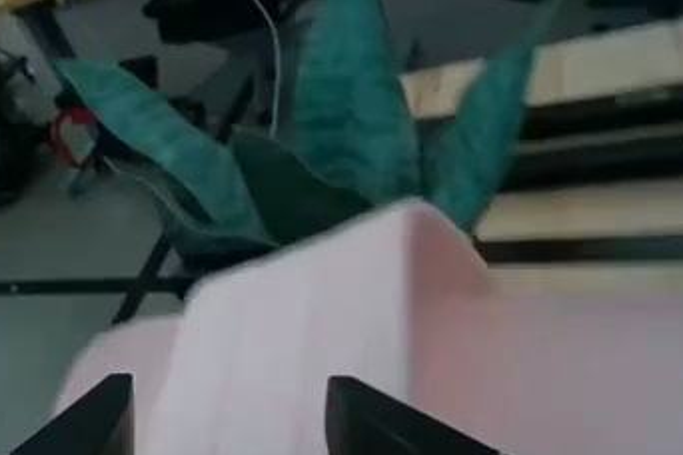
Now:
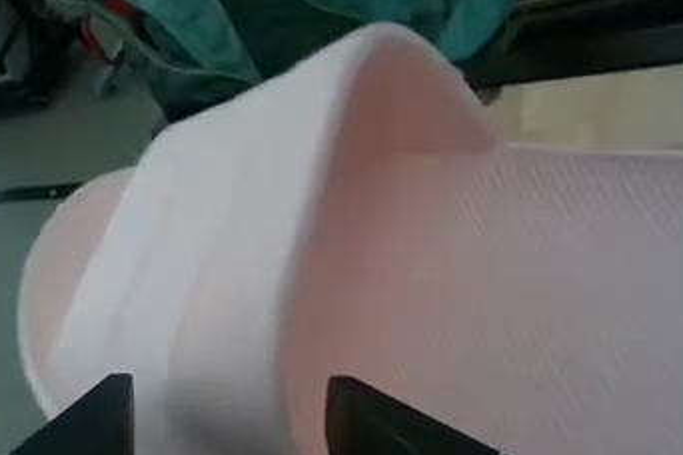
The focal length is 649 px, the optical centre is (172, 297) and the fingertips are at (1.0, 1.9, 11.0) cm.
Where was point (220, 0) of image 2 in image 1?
[240, 168]
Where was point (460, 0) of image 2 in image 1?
[442, 183]
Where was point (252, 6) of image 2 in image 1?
[267, 176]
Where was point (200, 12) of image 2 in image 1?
[210, 169]
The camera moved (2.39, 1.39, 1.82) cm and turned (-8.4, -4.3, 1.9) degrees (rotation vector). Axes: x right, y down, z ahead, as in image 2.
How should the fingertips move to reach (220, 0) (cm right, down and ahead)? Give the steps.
Same point in image 1: (240, 168)
Lens distortion: small
Without the rotation = (240, 168) rotated by (8.4, 4.3, -1.9) degrees = (288, 60)
Disparity in x = 288 − 220 = 68 px
Pixels from centre = 288 − 172 = 116 px
Depth = (focal length × move right − pixels from centre × move ahead) / disparity = (649 × 2.39 − 116 × 1.82) / 68 = (1551.11 − 211.12) / 68 = 1339.99 / 68 = 19.7 cm
Right of the camera = (x − centre x) × depth / focal length = (220 − 172) × 19.7 / 649 = 1.5 cm
Down from the camera = (y − centre y) × depth / focal length = (0 − 297) × 19.7 / 649 = -9.0 cm
From the fingertips = (right, down, depth) − fingertips = (1.5, -9.0, 19.7) − (1.0, 1.9, 11.0) = (0.5, -10.9, 8.7) cm
If I closed now, would that point be between the fingertips? no
